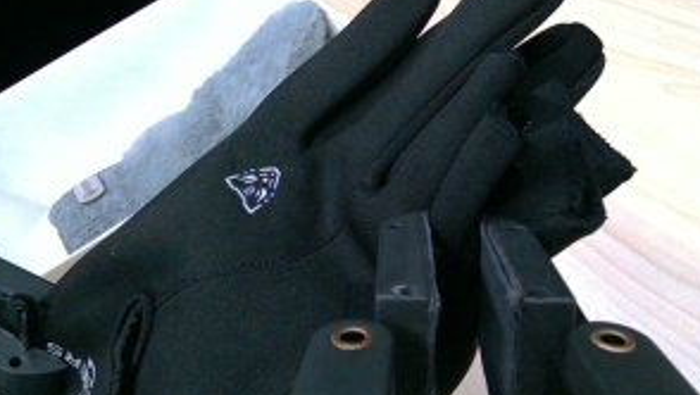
Query: distance the white bin at (75, 110) and the grey glove at (205, 124)
A) 2.9 inches
B) 6.0 inches
Result: B) 6.0 inches
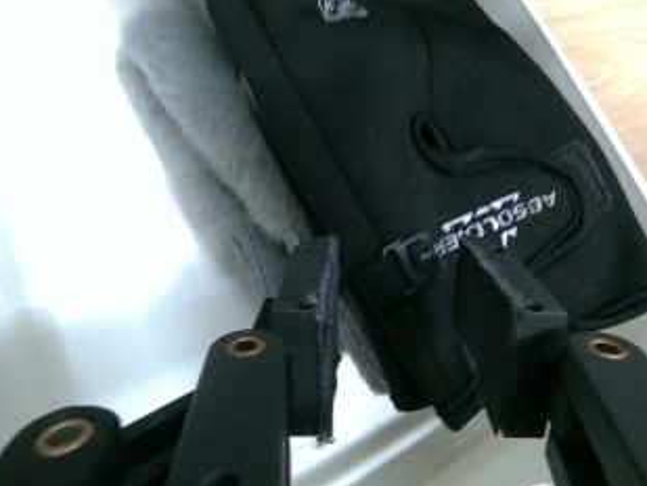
Query: distance the surface at (400, 91) and the small buckle strap at (396, 252)
A) 1.1 inches
B) 1.9 inches
Result: B) 1.9 inches
